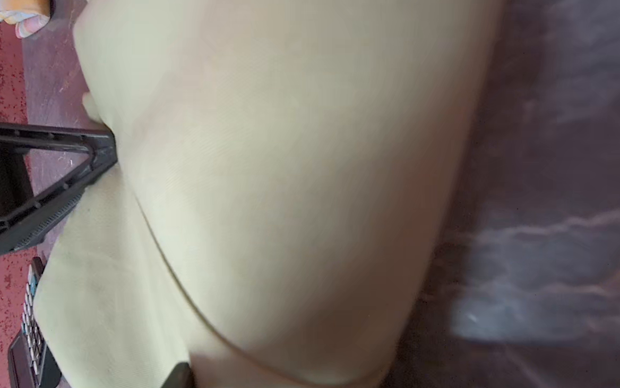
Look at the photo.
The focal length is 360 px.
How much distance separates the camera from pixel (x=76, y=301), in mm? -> 155 millimetres
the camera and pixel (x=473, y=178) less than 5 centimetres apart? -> No
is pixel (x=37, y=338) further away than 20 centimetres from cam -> Yes
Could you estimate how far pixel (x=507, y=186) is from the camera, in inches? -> 3 inches
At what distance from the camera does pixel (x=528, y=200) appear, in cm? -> 7 centimetres
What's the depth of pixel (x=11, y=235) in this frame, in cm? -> 16 centimetres
